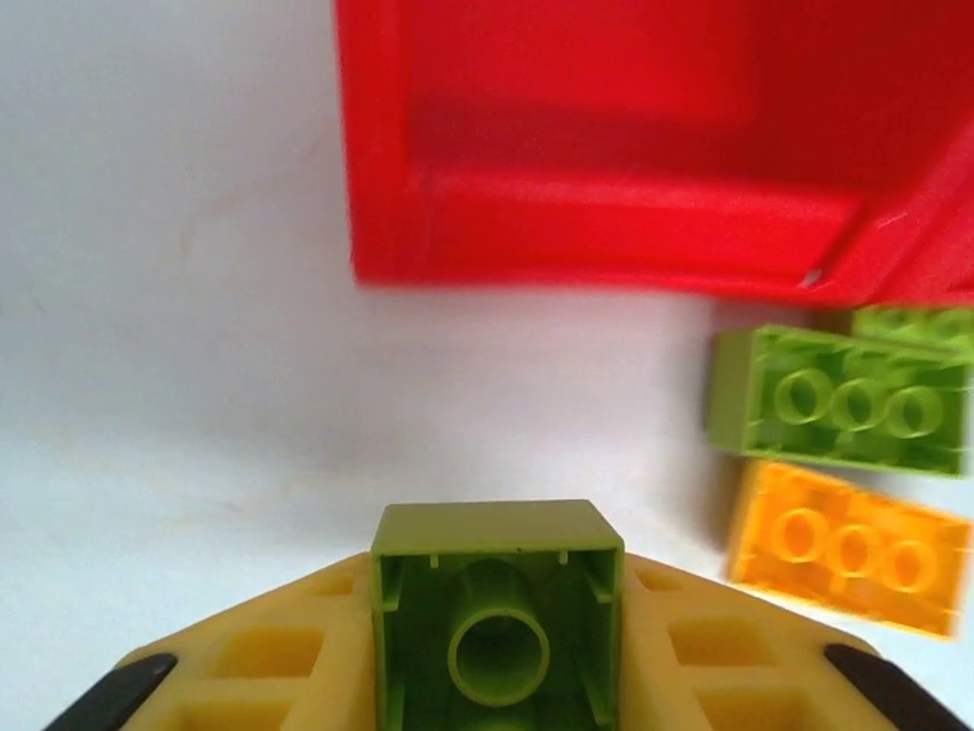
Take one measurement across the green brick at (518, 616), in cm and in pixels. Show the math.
Actual size ≈ 3.0 cm
Endpoints: (373, 616), (620, 616)
Size in the image = 620 - 373 = 247 px
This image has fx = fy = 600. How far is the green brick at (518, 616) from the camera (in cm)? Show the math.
Distance from the camera = focal length · actual size / size in the image = 600 · 3.0 / 247 = 7.3 cm
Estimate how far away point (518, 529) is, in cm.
8.0
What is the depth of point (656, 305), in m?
0.166
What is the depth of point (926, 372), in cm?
15.6
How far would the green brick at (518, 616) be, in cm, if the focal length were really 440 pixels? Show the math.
Distance from the camera = focal length · actual size / size in the image = 440 · 3.0 / 247 = 5.3 cm
